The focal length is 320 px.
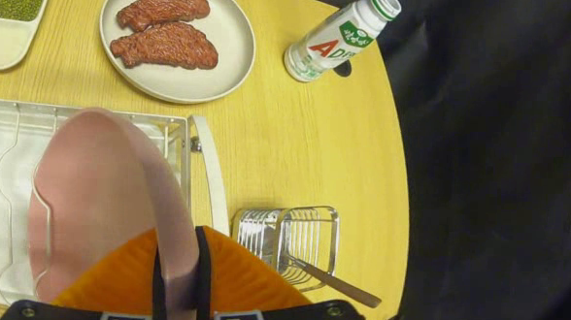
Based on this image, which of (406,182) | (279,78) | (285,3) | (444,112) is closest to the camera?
(279,78)

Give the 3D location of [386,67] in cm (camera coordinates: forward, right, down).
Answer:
(90.2, 32.4, -29.8)

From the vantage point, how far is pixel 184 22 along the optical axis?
1.146 feet

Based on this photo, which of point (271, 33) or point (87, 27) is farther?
point (271, 33)

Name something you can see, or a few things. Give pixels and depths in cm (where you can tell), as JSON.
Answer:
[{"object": "small white bottle", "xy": [342, 38], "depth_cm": 35.3}, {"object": "small wire basket", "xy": [291, 235]}, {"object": "pale dish", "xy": [224, 45], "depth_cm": 38.5}, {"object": "spoon", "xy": [342, 287]}]

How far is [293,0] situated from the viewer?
50.5 cm

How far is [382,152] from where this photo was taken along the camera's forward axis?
1.769 feet

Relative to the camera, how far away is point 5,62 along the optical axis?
8.58 inches

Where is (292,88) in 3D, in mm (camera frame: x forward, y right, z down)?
(448, 13, -115)

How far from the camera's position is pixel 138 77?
310 mm

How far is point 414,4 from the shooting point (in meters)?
0.640

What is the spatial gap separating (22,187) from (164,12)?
0.290m

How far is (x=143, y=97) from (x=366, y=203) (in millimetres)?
372

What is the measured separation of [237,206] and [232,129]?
10.6 cm

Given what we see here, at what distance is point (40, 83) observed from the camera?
248 mm

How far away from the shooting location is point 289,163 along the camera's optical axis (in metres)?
0.419

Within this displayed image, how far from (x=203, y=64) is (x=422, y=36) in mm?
703

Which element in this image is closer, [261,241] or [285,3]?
[261,241]
